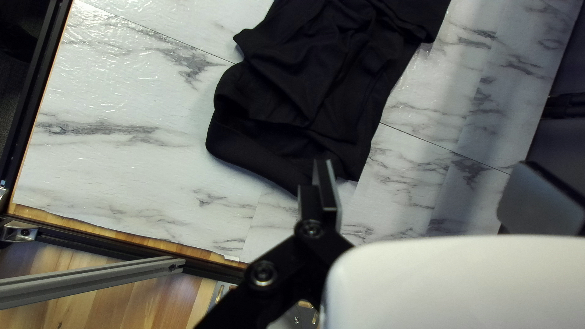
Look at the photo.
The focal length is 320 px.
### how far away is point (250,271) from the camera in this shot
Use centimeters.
Approximately 9.2cm

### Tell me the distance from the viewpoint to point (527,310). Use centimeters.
Approximately 6.1cm

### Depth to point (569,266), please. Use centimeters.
Approximately 6.9cm

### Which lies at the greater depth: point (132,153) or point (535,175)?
Point (132,153)

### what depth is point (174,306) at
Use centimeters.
Approximately 47.8cm

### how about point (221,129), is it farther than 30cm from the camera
Yes

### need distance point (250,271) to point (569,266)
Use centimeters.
Approximately 7.6cm

